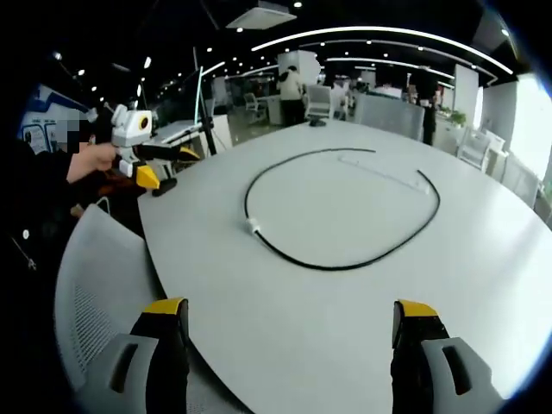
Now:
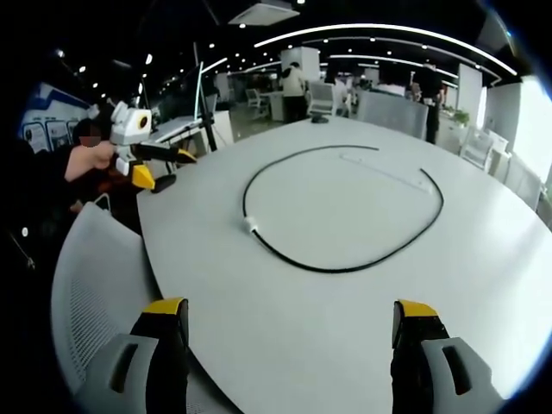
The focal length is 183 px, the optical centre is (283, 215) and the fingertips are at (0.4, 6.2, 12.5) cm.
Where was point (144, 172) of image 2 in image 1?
[148, 173]
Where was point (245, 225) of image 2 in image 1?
[248, 226]
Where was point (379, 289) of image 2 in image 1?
[378, 287]
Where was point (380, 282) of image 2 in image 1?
[379, 280]
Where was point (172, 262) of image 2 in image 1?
[174, 262]
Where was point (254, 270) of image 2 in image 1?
[257, 269]
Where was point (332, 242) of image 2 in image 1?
[332, 241]
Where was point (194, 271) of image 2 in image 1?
[197, 270]
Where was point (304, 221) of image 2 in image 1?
[304, 221]
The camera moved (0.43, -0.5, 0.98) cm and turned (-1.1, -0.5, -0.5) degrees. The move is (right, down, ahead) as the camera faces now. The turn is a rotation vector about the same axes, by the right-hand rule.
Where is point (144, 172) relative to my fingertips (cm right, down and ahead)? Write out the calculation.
In image 1: (148, 173)
Lens distortion: too large to triangulate
Estimated depth ≈ 21.8 cm
Right of the camera ≈ -21.6 cm
Down from the camera ≈ -6.5 cm
Offset = (right, down, depth) - fingertips = (-21.6, -6.5, 21.8) - (0.4, 6.2, 12.5) = (-22.0, -12.7, 9.3) cm
Would the fingertips close on that exact spot? no
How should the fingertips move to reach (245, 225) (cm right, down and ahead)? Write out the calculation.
In image 1: (248, 226)
Lens distortion: small
Without the rotation = (248, 226) rotated by (1.1, 0.5, 0.5) degrees = (250, 222)
Shift in x = 250 - 245 = 5 px, too small to triangulate
Estimated depth ≈ 33.5 cm
Right of the camera = (x - centre x) × depth / focal length = (245 - 283) × 33.5 / 183 = -7.0 cm
Down from the camera = (y - centre y) × depth / focal length = (225 - 215) × 33.5 / 183 = 1.8 cm
Offset = (right, down, depth) - fingertips = (-7.0, 1.8, 33.5) - (0.4, 6.2, 12.5) = (-7.4, -4.4, 21.0) cm
Would the fingertips close on that exact spot? no
